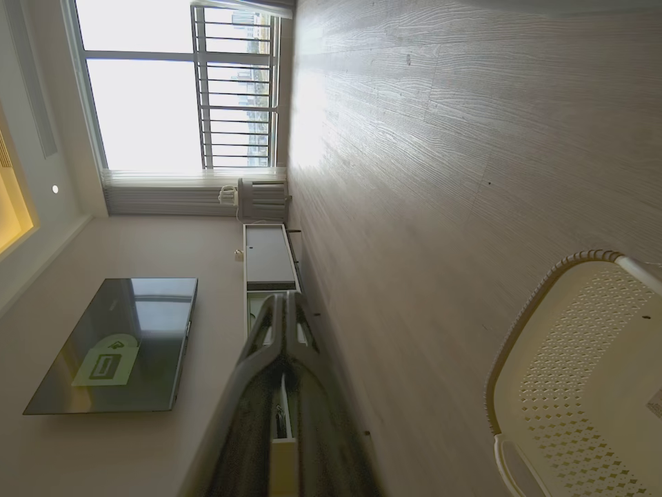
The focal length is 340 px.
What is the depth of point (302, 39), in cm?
264.7
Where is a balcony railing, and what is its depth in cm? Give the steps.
Location: (236, 36)
Edge pixels: (197, 86), (276, 86)
Size in the image = 276 - 197 = 79 px
Real size ~ 86.4 cm
Distance = focal length * real size / size in the image = 340 * 86.4 / 79 = 371.8 cm
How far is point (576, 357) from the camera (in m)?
0.400
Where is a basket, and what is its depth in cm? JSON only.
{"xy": [606, 382], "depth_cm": 40.9}
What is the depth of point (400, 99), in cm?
105.4
